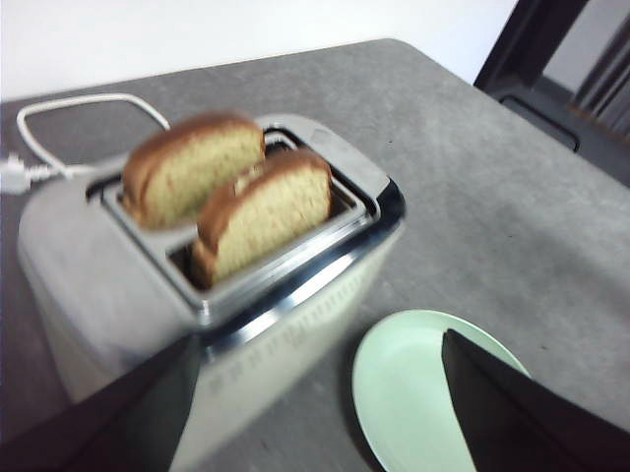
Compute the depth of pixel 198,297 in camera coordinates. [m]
0.244
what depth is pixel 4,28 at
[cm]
52.4
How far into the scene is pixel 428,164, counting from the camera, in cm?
75.2
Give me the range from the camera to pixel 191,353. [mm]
116
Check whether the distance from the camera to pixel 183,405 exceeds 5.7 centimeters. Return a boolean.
true
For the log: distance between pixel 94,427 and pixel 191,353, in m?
0.040
